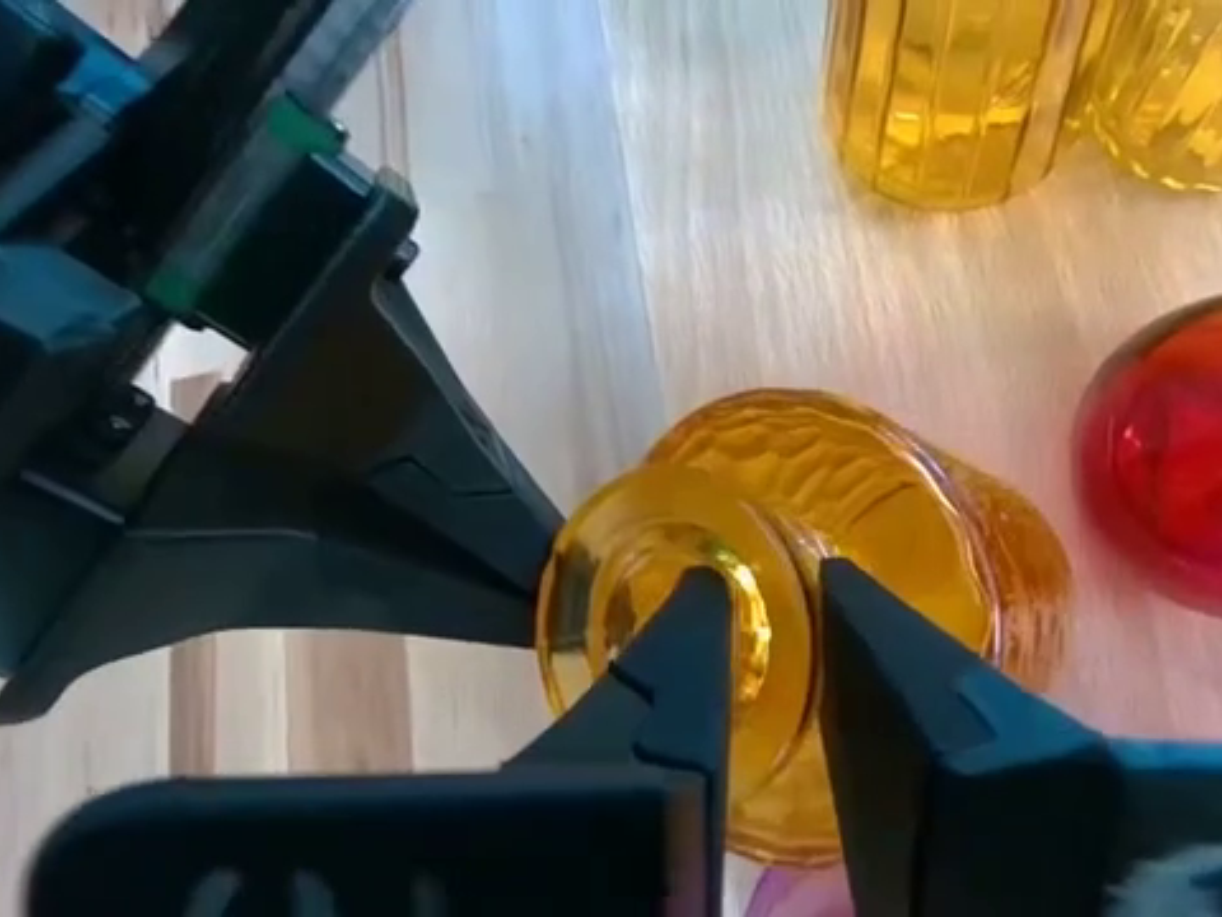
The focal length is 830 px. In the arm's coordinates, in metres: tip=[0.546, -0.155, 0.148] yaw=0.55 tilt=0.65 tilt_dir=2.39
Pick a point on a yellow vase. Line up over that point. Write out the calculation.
Yellow vase: at (785, 482)
Where the gripper would land: (773, 599)
Error right in the picture ≈ 0.002 m
Error up in the picture ≈ 0.016 m
Picture right, in the arm's axes = (cos(yaw), sin(yaw)) = (cos(0.55), sin(0.55)) = (0.853, 0.523)
Picture up, in the arm's axes = (-sin(yaw), cos(yaw)) = (-0.523, 0.853)
Move = error right × picture right + error up × picture up = 0.002 × (0.853, 0.523) + 0.016 × (-0.523, 0.853) = (-0.007, 0.015) m
New position = tip + move = (0.546, -0.155) + (-0.007, 0.015) = (0.539, -0.140) m
Distance to move = √((-0.007)² + 0.015²) = 0.017 m
Lined up before moving (within 0.02 m)? 0.017 < 0.02, so yes
